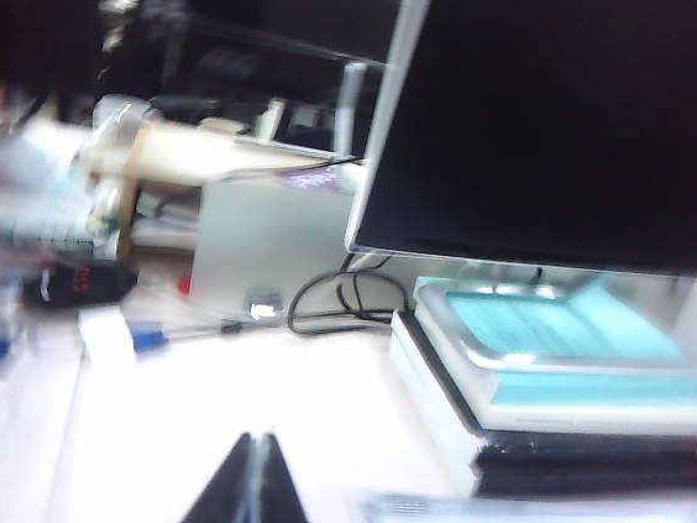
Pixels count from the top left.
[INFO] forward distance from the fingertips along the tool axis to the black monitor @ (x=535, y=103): 36.0 centimeters
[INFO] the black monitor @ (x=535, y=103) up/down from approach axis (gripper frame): Down 4.6 centimeters
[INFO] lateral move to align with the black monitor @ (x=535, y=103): Right 17.7 centimeters
